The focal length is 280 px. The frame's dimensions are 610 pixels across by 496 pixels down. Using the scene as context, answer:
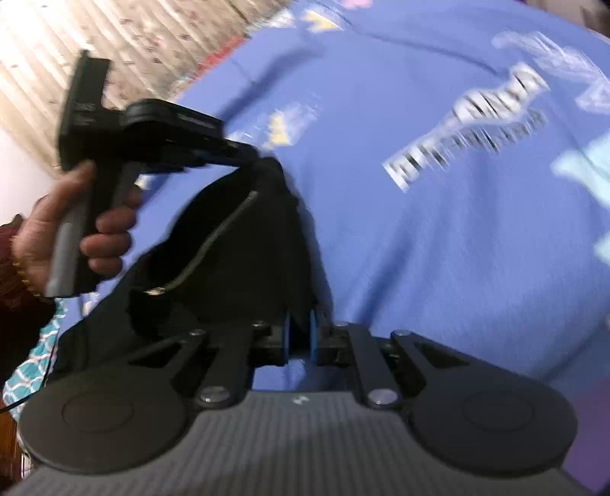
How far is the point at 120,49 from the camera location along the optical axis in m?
0.863

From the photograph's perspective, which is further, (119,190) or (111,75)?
(111,75)

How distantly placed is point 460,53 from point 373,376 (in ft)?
1.245

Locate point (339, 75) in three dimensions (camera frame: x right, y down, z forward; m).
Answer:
(0.061, -0.282, 0.398)

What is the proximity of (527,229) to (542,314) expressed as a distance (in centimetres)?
5.0

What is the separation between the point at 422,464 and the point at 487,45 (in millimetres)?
407

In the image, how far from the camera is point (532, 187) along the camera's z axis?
130 mm

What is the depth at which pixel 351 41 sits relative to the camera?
432 millimetres

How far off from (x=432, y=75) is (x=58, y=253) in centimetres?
39.7

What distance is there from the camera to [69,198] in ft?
0.438

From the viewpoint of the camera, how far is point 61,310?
74.8 centimetres

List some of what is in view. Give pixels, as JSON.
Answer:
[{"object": "blue printed bedsheet", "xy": [439, 248]}, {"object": "black cloth pants", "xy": [236, 244]}]

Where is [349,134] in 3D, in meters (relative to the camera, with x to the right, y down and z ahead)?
(0.053, -0.128, 0.295)

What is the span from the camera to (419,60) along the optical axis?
0.298 m

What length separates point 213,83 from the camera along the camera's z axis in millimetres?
562

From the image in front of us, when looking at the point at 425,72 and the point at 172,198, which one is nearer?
the point at 425,72

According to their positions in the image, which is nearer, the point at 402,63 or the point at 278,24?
the point at 402,63

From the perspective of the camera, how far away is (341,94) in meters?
0.364
